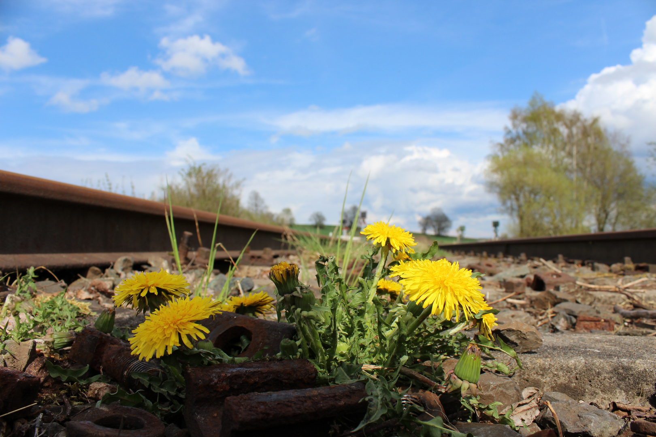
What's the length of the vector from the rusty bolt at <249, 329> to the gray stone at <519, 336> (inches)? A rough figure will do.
about 6 inches
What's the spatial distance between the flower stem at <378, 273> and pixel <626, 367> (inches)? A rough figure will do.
about 6 inches
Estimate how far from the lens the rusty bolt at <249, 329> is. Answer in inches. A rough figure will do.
about 10 inches
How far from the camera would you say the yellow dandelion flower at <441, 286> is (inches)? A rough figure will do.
about 8 inches
